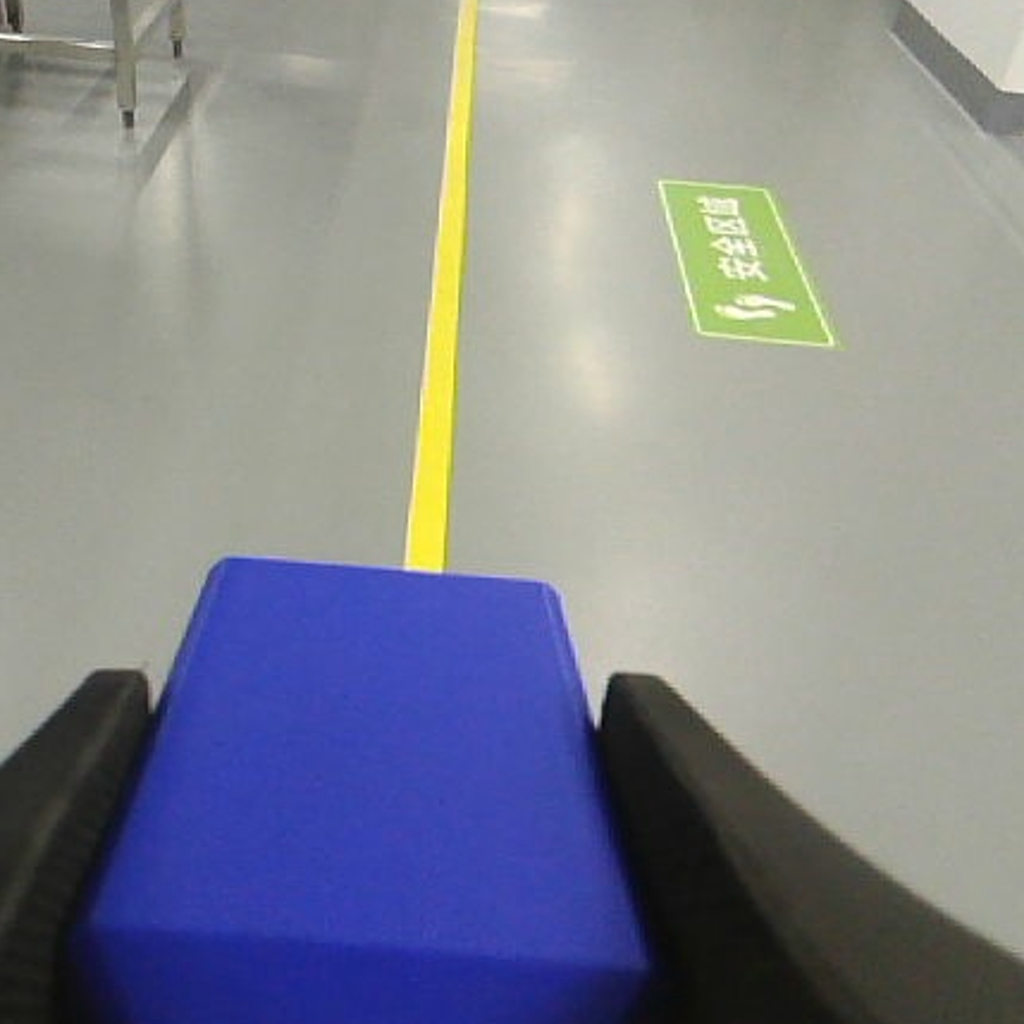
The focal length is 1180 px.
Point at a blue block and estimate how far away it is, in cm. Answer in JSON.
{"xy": [364, 874], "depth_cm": 11.1}
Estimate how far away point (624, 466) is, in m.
1.89
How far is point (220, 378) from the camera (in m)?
2.03
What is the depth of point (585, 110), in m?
3.22
